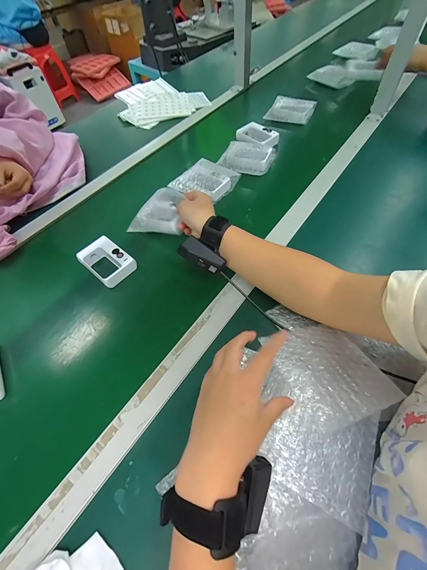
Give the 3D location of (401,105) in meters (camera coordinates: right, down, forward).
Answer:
(0.527, -0.504, 0.713)

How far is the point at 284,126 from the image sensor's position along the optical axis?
2.274 ft

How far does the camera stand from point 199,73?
4.081 ft

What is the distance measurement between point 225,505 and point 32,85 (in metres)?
2.584

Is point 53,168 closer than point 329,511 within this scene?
No

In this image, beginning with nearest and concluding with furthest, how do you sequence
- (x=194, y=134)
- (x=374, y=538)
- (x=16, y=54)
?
(x=374, y=538) → (x=194, y=134) → (x=16, y=54)

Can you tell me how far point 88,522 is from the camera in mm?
271

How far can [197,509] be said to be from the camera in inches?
7.54

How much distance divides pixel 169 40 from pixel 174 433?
1.432 meters

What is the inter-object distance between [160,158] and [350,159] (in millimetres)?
1106

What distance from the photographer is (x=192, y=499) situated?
196mm

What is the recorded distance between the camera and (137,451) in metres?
0.305

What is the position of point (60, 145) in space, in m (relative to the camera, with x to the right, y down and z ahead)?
(-0.385, -0.352, 0.639)

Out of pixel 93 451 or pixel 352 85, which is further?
pixel 352 85

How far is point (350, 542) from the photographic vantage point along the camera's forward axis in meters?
0.242

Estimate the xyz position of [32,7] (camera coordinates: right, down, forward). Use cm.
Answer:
(-127.9, -195.8, 178.8)

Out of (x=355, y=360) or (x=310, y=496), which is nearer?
(x=310, y=496)

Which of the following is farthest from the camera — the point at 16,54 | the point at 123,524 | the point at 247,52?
the point at 16,54

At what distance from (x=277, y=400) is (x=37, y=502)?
1.491 feet

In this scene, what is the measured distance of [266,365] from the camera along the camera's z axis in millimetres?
256

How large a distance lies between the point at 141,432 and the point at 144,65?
1532mm

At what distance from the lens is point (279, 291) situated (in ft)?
1.178
